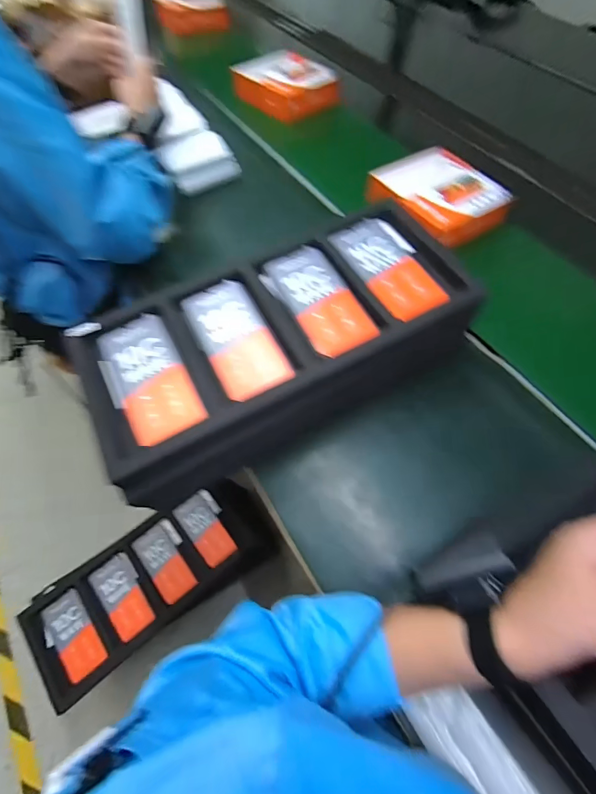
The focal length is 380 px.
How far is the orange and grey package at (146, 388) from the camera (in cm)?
45.2
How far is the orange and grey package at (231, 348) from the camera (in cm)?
46.9
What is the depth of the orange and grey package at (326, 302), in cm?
48.8
